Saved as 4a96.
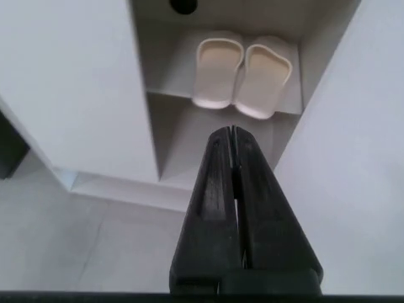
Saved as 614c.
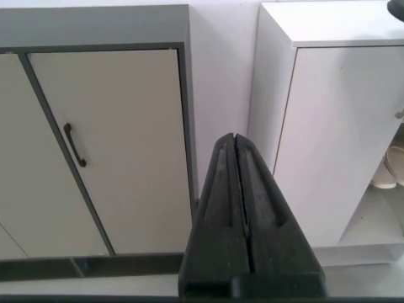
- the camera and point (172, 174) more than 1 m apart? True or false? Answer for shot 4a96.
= false
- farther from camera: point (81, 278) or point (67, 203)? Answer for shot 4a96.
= point (67, 203)
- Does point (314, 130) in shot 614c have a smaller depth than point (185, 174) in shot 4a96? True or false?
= true
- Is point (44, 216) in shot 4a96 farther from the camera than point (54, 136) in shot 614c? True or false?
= true
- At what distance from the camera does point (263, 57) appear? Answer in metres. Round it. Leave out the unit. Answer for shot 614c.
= 0.58
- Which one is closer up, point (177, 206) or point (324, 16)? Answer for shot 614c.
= point (324, 16)
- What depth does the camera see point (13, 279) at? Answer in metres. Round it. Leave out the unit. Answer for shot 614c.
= 0.86
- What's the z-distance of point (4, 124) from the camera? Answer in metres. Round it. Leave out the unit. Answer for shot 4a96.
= 0.76
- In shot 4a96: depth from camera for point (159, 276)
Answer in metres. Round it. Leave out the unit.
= 0.65
